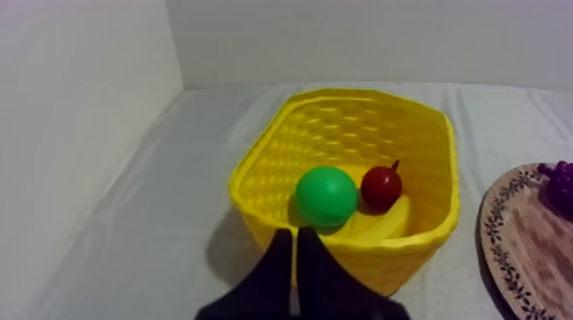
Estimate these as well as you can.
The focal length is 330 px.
> Would a 0.03 m slot accommodate the red fruit widthwise? (Y/N)
N
> Is the red fruit or the yellow basket the nearer one?
red fruit
